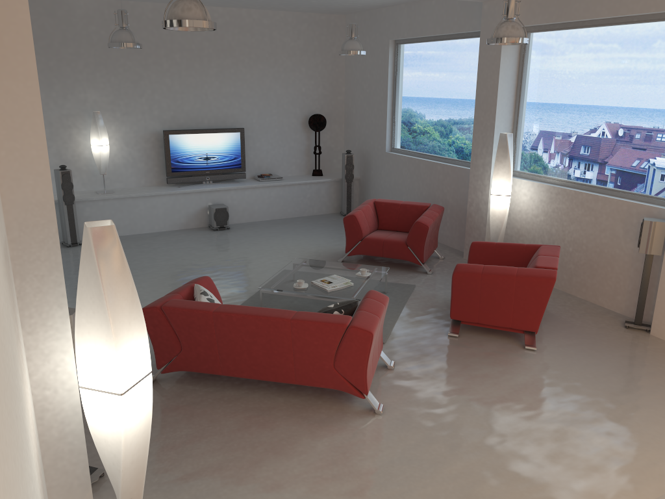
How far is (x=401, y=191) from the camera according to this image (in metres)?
9.54

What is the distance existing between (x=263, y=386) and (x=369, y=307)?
1090 mm

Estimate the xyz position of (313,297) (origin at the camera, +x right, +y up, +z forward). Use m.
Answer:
(-0.19, -0.49, 5.89)

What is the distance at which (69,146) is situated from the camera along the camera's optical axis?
892 centimetres

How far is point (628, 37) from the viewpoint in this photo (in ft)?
19.1

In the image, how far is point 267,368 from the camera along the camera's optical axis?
4331mm

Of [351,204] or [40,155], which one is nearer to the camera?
[40,155]

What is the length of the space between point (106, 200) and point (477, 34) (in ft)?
19.3

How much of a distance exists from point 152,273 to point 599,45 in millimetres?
5786

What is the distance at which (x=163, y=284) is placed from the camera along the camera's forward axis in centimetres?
689

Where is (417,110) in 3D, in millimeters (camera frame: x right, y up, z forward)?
(1340, 2202, 9103)

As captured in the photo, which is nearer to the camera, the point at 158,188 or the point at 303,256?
the point at 303,256

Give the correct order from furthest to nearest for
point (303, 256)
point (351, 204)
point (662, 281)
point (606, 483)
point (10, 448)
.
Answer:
point (351, 204)
point (303, 256)
point (662, 281)
point (606, 483)
point (10, 448)

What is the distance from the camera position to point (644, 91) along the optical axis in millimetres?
5734

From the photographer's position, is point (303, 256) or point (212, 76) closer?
point (303, 256)

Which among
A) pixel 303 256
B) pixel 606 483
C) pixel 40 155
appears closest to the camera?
pixel 40 155

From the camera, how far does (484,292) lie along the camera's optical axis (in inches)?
213

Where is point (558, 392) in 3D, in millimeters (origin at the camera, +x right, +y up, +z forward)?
(1790, -1136, 4567)

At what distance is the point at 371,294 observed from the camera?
4.71m

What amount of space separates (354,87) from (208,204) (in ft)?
11.3

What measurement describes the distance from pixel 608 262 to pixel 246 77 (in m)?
6.57

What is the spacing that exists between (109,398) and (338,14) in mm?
9309

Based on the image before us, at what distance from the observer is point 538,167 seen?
7.06 m
